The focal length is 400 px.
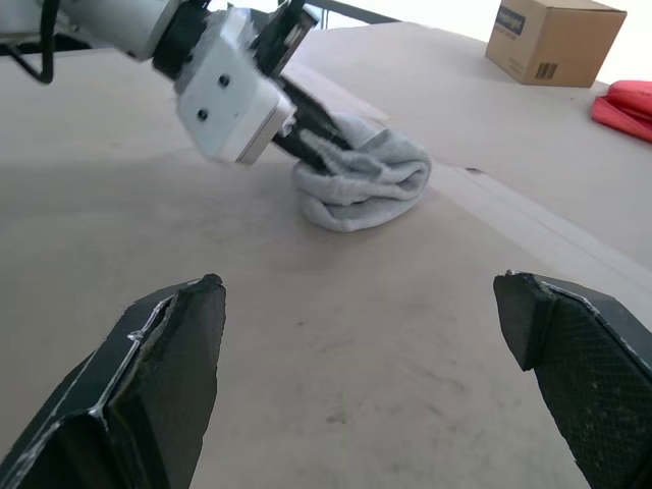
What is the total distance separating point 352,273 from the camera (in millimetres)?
227

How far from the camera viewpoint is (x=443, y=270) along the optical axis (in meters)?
0.235

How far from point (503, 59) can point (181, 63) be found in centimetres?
53.8

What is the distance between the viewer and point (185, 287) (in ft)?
0.276

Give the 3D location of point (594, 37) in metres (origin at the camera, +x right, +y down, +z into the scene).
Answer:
(0.350, -0.266, 0.506)

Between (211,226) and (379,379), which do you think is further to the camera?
(211,226)

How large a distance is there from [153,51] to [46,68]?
0.060 meters

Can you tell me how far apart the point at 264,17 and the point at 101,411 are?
0.217 m

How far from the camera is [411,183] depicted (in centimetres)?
27.4

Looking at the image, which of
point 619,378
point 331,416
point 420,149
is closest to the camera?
point 619,378

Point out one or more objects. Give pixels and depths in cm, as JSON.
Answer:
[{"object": "socks", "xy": [367, 183], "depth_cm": 25.2}]

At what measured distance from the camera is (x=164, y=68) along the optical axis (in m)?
0.232

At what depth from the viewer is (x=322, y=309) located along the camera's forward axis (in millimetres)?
206

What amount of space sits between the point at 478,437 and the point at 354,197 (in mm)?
148

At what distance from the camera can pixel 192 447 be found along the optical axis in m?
0.073

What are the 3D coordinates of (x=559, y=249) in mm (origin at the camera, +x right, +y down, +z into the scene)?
(157, 4, 261)

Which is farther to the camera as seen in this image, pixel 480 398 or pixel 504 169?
pixel 504 169

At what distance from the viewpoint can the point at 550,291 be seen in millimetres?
82
